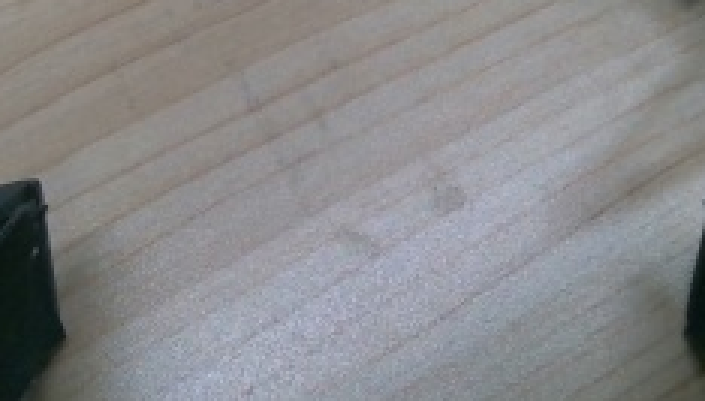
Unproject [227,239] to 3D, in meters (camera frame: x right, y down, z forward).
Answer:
(-0.020, 0.006, 0.102)

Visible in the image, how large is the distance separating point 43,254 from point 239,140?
40 millimetres

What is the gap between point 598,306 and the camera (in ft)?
0.33

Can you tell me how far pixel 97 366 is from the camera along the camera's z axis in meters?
0.09

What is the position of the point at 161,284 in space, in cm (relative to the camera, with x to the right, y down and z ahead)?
(-2.9, 1.3, 9.8)

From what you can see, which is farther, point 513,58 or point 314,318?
point 513,58

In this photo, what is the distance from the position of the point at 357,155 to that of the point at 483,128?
22 mm

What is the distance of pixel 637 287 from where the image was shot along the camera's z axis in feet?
0.34

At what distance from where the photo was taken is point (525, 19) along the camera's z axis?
0.403ft

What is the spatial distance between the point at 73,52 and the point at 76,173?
2.4cm

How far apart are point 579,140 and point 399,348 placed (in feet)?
0.16

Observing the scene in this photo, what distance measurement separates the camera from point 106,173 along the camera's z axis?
105mm

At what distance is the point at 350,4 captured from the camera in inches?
4.79

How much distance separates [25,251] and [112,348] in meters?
0.03

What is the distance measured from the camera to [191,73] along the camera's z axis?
0.371ft

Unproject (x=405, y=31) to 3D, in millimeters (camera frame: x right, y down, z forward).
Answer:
(9, -31, 120)

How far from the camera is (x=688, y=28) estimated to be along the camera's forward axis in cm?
12.4

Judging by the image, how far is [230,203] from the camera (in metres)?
0.10

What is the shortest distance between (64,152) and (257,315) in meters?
0.04

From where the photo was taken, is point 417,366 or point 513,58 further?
point 513,58
